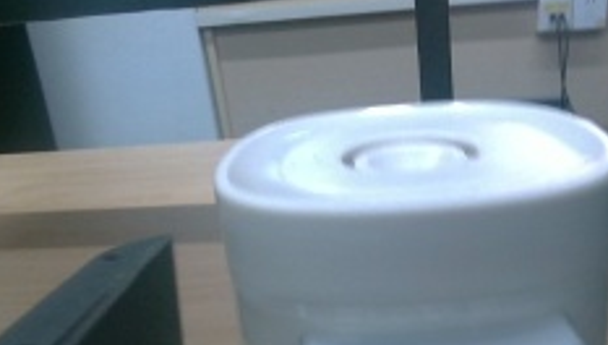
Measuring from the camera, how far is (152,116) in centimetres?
181.2

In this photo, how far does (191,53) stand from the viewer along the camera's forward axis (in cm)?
172.8

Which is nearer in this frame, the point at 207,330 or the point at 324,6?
the point at 207,330

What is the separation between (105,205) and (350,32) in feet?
4.07

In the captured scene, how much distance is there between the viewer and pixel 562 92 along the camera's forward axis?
1534 millimetres

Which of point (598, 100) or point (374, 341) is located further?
point (598, 100)

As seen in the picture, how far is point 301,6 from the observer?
1612mm

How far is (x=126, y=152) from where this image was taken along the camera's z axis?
69.9 cm

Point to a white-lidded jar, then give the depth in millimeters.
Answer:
(418,330), 63 millimeters

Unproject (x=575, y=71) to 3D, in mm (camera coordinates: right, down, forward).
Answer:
(754, -280, 1532)

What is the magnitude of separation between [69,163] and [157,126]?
1168 mm

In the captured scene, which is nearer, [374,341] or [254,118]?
[374,341]

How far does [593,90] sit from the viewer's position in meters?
1.54

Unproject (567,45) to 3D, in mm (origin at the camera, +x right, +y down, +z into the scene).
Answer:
(719, -346, 1512)

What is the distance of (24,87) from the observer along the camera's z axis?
1.63 m

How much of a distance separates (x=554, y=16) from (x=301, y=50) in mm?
696

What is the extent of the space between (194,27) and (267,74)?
0.790ft

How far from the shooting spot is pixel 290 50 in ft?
5.50
